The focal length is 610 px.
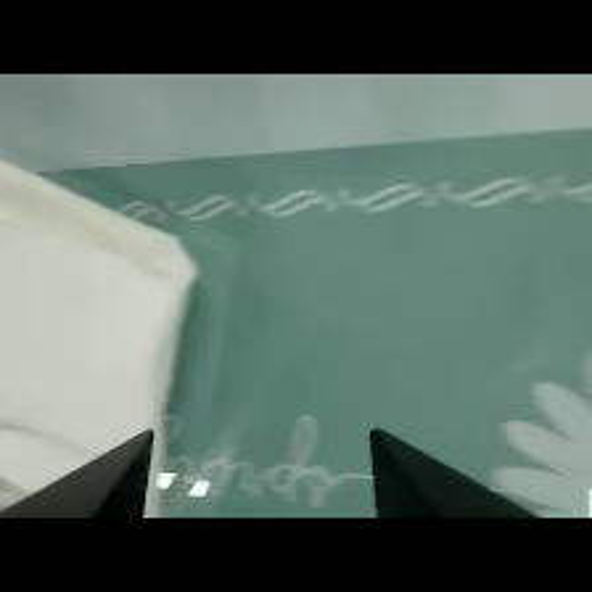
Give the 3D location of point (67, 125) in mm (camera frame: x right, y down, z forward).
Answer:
(-78, -84, 251)

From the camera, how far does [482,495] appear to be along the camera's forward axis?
143 millimetres

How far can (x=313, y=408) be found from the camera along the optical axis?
264 mm

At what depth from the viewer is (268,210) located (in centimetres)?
24.1

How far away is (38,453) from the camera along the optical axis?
0.326 meters

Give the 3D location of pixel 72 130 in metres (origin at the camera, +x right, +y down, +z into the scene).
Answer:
(-0.076, -0.082, 0.251)

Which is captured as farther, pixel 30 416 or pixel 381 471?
pixel 30 416

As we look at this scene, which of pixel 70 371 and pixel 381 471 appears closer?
pixel 381 471

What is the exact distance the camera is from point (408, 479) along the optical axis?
0.162 m

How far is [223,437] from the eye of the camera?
28.7cm

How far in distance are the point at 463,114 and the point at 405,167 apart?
0.025m

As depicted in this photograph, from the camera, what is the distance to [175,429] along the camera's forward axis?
0.964 ft

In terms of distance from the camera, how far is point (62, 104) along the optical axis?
0.248 meters

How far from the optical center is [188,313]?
26.8 centimetres

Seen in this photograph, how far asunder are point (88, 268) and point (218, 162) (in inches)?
3.10

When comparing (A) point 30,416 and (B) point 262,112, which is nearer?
(B) point 262,112

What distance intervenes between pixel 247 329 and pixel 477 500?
0.456 ft

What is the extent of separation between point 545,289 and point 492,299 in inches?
0.71

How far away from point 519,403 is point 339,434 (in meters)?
0.074

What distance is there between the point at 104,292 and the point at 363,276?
4.60 inches

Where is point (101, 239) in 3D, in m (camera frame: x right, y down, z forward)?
(-0.068, -0.039, 0.266)
